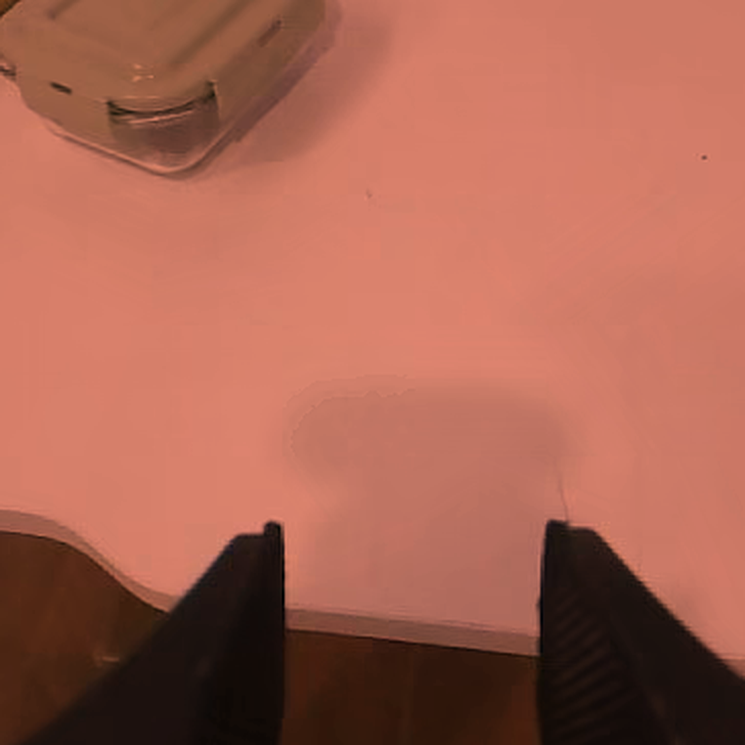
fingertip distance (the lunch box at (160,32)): 14.1 inches
